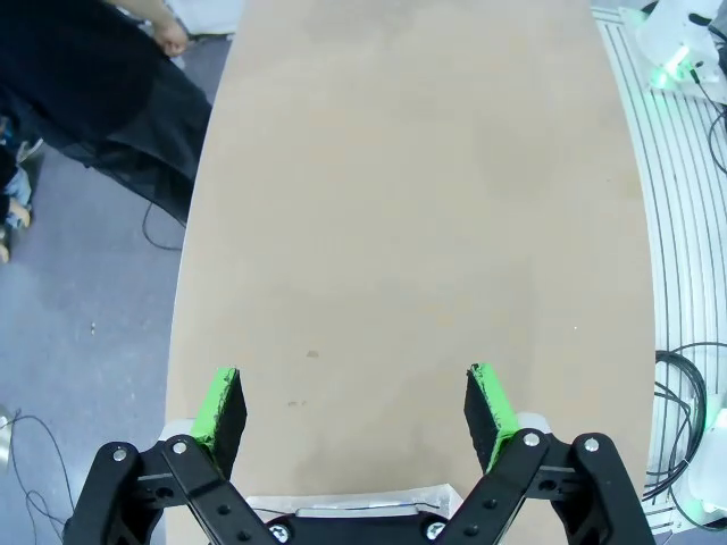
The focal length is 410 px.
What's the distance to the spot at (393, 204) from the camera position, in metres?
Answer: 0.481 metres.
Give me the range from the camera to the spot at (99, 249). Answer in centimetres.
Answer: 163.6 centimetres.
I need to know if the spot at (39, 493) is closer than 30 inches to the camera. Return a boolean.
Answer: False
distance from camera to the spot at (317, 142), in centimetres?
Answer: 51.3 centimetres.
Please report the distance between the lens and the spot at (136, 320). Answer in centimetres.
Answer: 152.0 centimetres.
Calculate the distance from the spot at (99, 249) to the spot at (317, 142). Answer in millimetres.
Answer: 1617 millimetres.
